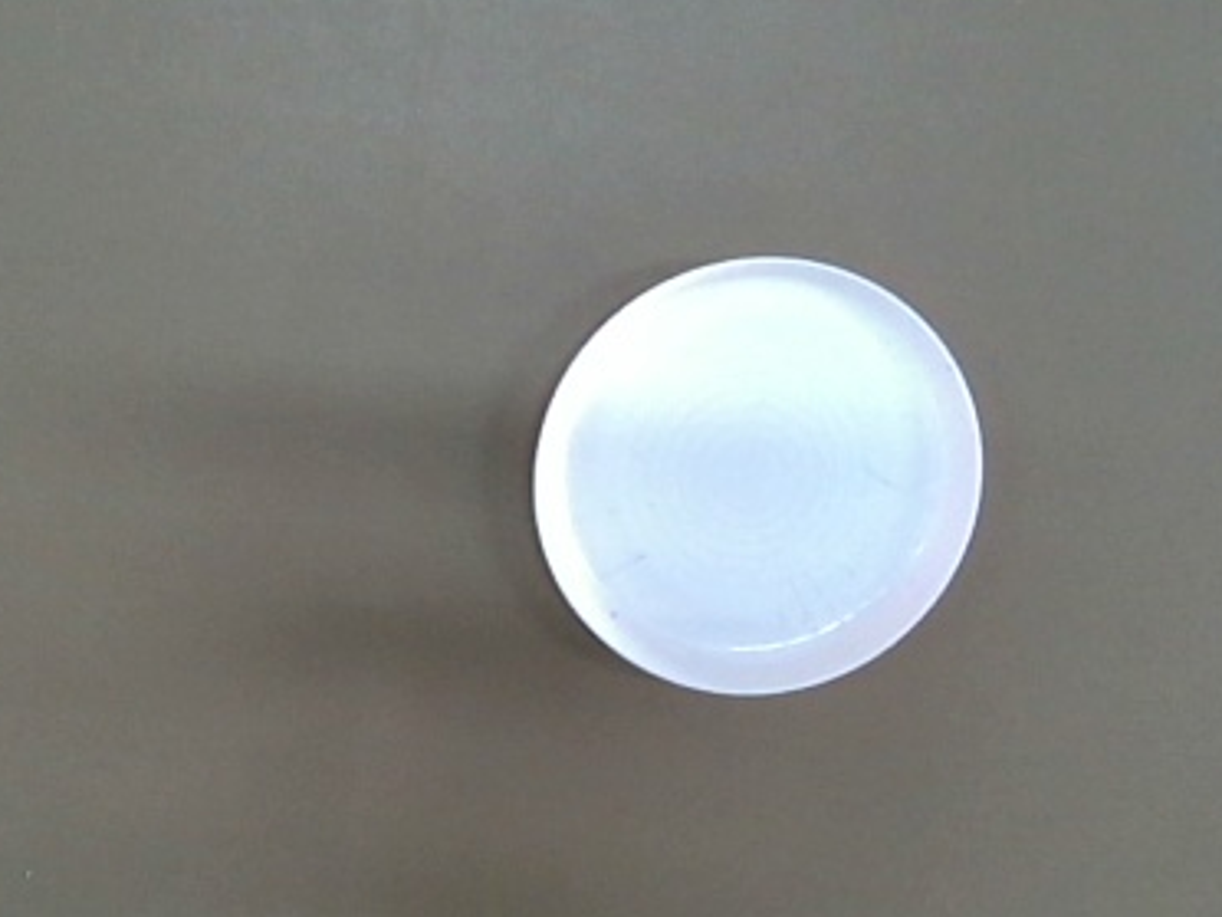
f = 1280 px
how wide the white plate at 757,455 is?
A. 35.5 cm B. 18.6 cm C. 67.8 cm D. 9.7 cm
B

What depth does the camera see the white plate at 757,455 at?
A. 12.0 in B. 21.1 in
B

